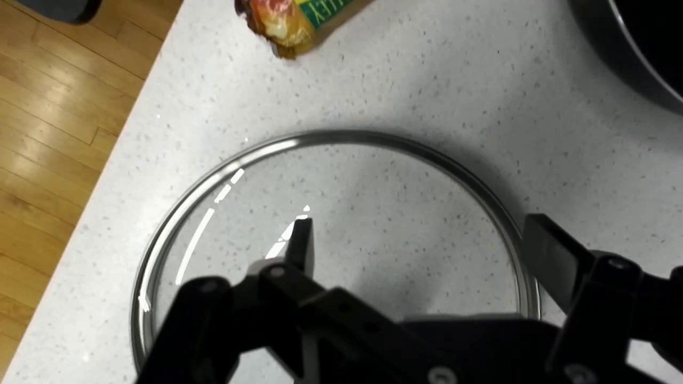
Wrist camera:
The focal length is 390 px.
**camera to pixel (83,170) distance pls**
About 109 cm.

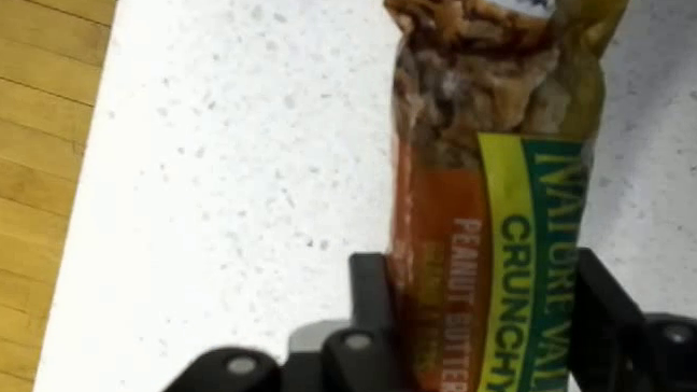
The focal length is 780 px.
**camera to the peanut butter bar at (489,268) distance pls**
About 15 cm.

